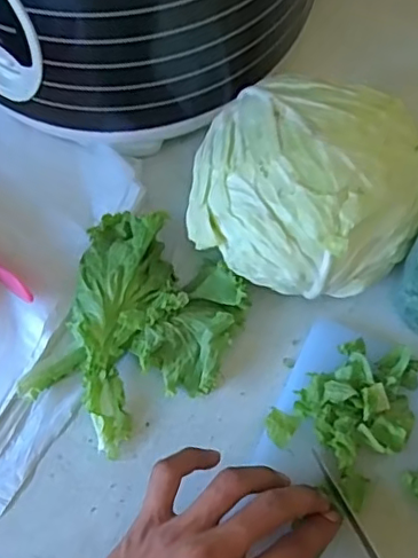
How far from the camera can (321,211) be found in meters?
0.36

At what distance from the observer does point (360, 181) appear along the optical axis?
14.47 inches

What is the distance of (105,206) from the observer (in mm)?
428

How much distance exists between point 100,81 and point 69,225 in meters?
0.09

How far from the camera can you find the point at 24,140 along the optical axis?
45.6cm

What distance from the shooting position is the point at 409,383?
0.38 m

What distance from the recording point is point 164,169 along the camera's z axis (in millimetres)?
463

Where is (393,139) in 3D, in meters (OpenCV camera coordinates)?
(0.101, -0.075, 0.386)

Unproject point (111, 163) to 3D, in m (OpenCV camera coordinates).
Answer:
(-0.065, -0.075, 0.444)

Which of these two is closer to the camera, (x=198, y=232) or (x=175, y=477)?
(x=175, y=477)

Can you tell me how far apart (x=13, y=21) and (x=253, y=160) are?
0.14 meters

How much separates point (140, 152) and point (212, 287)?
11.3 centimetres

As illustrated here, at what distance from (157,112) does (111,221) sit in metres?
0.07

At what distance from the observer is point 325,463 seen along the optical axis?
360mm

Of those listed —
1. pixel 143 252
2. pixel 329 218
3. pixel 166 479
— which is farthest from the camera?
pixel 143 252

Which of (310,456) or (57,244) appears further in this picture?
(57,244)

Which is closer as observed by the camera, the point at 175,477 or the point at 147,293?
the point at 175,477

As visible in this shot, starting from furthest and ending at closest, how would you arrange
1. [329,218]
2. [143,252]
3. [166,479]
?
[143,252] → [329,218] → [166,479]

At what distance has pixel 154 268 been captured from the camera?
16.09 inches

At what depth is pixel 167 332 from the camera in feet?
1.25

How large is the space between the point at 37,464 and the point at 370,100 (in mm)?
285

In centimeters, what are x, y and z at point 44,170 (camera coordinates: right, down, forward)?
(-11.1, -7.1, 44.5)

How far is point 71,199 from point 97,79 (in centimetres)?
7.7
